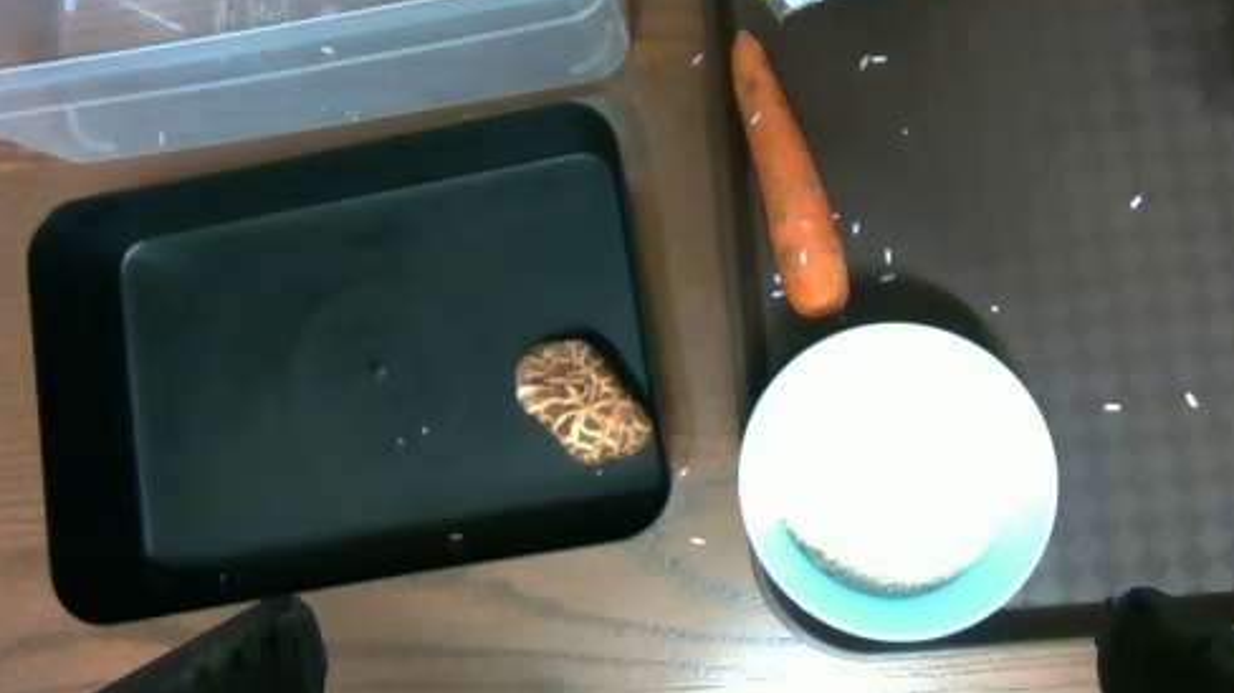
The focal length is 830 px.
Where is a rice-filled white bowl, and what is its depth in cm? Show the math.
Position in the image: (898, 471)
Opposite edges: (739, 483), (1055, 483)
Size in the image = 1055 − 739 = 316 px
Real size ≈ 12.0 cm
Distance = focal length × real size / size in the image = 830 × 12.0 / 316 = 31.5 cm
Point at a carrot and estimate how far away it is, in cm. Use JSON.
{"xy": [810, 254], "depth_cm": 34.3}
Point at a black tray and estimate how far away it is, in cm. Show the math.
Position in the image: (292, 309)
Opposite edges: (41, 412), (638, 314)
Size in the image = √((638 − 41)² + (412 − 314)²) = 605 px
Real size ≈ 26.7 cm
Distance = focal length × real size / size in the image = 830 × 26.7 / 605 = 36.6 cm
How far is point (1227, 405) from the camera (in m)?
0.348
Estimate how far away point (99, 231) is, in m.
0.383
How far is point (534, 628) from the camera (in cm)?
36.6
